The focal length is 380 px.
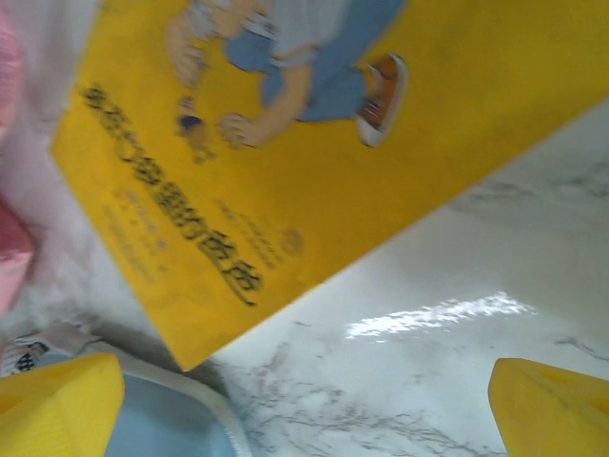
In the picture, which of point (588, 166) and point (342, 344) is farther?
point (342, 344)

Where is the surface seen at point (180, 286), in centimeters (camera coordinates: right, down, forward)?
(-5.7, 2.5, 17.1)

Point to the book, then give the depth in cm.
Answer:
(333, 124), 10.9 cm

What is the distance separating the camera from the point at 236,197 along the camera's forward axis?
0.14 m

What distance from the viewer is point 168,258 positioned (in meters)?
0.17

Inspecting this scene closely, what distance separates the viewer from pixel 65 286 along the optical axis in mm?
269

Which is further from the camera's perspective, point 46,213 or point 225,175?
point 46,213

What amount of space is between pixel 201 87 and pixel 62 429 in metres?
0.11

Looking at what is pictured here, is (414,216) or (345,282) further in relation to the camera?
(345,282)

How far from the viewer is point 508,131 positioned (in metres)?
0.08

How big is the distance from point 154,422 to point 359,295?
0.441 ft

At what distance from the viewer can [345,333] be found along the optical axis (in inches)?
5.86

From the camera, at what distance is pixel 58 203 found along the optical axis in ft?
0.78

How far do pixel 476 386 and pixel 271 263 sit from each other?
8.2cm

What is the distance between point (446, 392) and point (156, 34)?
0.17m

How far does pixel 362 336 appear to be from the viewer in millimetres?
145

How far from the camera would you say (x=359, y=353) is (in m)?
0.15

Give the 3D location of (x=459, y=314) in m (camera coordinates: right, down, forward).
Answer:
(0.051, 0.027, 0.123)
